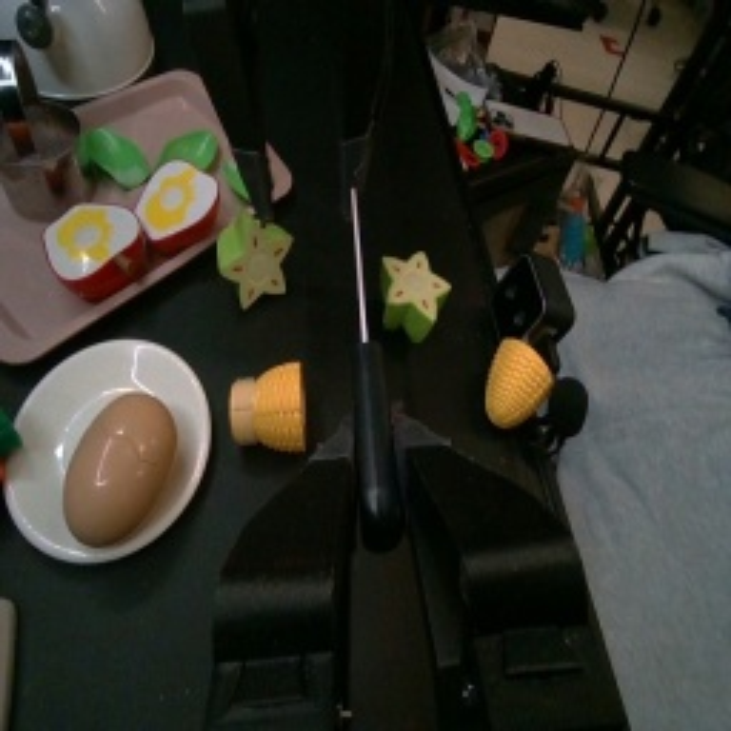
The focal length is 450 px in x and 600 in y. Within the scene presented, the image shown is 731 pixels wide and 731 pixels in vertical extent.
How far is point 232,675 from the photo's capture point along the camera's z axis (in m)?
0.070

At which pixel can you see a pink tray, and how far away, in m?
(41,312), 0.281 m

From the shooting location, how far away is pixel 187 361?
0.285 m

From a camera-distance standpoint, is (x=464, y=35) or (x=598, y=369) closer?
(x=598, y=369)

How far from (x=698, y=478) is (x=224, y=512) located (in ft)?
1.671

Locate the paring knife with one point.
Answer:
[366, 344]

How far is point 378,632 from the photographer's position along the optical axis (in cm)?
23.3

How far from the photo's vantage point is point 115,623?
211 millimetres

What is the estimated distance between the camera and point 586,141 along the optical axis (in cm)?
172.1

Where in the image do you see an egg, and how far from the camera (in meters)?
(115, 458), 0.210 meters

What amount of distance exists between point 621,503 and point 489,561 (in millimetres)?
464

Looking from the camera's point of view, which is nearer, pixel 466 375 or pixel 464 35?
pixel 466 375

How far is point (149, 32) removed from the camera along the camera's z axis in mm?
421

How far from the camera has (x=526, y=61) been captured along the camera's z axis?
2344 mm

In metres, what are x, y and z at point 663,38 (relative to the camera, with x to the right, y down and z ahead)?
(2.054, -1.666, 2.958)

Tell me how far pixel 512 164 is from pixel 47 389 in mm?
798

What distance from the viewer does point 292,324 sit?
0.313 metres

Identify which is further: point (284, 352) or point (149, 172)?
point (149, 172)

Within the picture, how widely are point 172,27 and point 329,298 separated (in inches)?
12.82

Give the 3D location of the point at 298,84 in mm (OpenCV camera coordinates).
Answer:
(-62, -223, 461)
